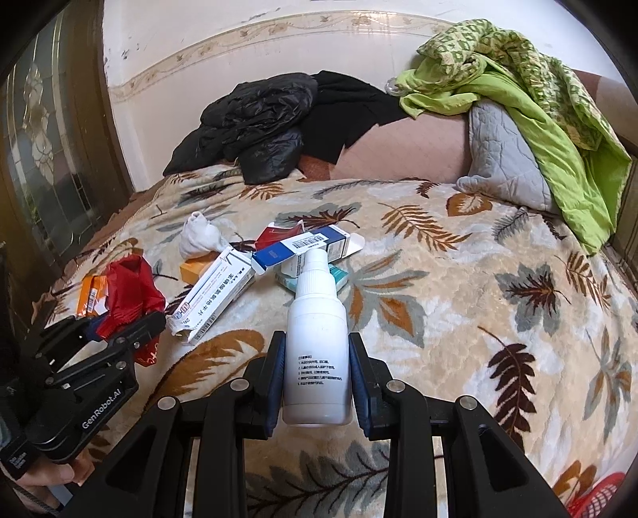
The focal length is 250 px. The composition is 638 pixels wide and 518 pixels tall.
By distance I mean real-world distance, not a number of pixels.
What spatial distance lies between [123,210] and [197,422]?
30.59 inches

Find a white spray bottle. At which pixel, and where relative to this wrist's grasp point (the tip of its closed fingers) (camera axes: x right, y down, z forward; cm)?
(317, 343), offset (0.0, -0.8, -2.8)

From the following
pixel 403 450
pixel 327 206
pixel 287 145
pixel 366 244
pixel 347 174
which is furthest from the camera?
pixel 347 174

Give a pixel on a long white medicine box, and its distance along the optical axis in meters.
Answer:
[215, 295], 0.244 meters

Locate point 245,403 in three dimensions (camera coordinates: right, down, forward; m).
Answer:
(-0.024, 0.044, 0.073)

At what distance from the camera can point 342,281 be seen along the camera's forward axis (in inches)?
10.69

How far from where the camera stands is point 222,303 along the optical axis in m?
0.240

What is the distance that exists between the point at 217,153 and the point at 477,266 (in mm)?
671

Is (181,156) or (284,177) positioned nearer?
(284,177)

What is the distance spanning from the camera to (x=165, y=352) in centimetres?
21.9

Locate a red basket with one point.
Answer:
(598, 498)

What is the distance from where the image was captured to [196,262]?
0.990 feet

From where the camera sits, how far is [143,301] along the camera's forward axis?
0.519 ft

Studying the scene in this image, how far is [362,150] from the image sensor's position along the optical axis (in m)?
0.566

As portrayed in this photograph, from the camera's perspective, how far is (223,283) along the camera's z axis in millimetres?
250

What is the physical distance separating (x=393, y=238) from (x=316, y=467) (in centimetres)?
30.4

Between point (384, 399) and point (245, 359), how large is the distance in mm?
170

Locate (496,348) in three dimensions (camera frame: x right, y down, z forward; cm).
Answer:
(18.3, 7.4, 18.8)

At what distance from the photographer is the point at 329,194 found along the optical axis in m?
0.497

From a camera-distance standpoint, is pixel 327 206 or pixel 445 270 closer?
pixel 445 270
